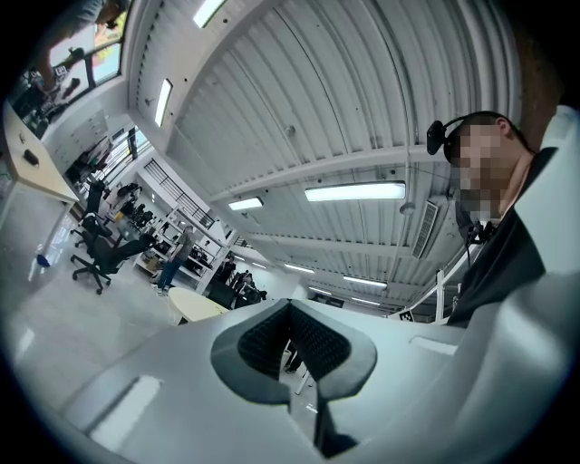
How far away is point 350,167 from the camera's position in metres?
1.404

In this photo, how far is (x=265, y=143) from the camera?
1795 mm

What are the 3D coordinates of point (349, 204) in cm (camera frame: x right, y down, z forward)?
(96.6, -43.8, 208.8)

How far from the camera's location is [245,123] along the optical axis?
1.619m

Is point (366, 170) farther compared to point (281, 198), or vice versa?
point (281, 198)

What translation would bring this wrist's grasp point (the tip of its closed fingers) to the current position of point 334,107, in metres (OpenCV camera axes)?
(0.459, -1.339, 0.976)

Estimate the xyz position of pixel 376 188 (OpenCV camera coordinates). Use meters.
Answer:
(0.917, -0.458, 1.268)

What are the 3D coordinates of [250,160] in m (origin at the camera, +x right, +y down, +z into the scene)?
(-0.685, -1.238, 2.192)

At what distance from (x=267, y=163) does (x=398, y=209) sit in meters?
2.166

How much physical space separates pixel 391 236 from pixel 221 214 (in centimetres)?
476.1

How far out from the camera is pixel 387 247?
239.3 cm

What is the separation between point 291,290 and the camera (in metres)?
5.621

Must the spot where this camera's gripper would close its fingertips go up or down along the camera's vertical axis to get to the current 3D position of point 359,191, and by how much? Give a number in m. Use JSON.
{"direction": "up", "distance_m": 0.499}

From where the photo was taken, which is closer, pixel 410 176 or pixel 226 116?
pixel 410 176

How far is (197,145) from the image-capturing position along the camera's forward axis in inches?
90.69

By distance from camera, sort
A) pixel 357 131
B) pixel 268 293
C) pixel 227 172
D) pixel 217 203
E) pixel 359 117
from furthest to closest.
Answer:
pixel 268 293 → pixel 217 203 → pixel 227 172 → pixel 357 131 → pixel 359 117

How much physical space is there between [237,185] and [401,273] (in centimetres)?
466.8

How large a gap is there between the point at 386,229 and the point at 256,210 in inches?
117.93

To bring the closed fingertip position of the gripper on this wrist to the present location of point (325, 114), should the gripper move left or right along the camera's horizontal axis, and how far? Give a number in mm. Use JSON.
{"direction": "right", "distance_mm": 385}

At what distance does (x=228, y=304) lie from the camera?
88.97 inches

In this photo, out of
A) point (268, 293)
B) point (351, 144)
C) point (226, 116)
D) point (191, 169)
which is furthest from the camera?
point (268, 293)

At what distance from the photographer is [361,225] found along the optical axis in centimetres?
233.3

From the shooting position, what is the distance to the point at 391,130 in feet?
3.379

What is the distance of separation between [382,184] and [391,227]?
3.956 ft

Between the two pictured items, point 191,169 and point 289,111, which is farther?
point 191,169

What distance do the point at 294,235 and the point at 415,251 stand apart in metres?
2.771

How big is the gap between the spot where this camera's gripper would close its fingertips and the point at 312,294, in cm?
704.9
